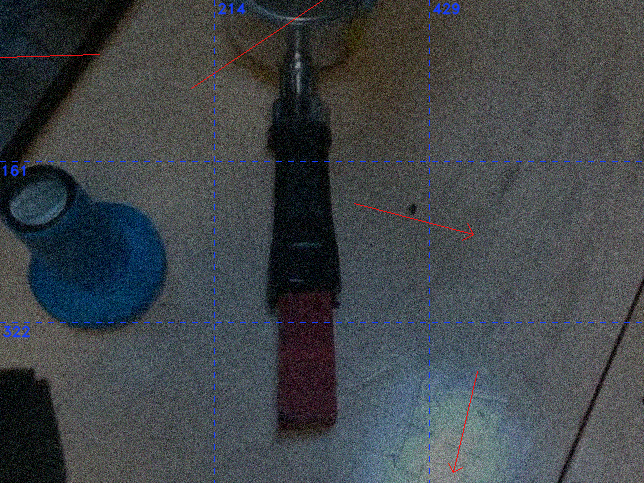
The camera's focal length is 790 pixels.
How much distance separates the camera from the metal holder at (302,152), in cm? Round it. 31 centimetres
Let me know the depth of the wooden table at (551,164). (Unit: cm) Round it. 33 centimetres
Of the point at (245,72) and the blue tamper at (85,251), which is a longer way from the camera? the point at (245,72)
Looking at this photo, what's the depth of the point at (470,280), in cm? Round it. 31 centimetres
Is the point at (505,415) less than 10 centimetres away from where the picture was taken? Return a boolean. false
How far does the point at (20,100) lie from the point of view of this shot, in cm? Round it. 31 centimetres
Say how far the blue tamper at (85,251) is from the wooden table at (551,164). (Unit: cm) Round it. 19 centimetres
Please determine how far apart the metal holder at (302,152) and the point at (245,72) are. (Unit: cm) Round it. 6 centimetres
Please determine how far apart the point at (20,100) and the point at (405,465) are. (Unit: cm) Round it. 20 centimetres
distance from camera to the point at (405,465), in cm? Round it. 29 centimetres
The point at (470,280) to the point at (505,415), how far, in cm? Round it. 5 centimetres
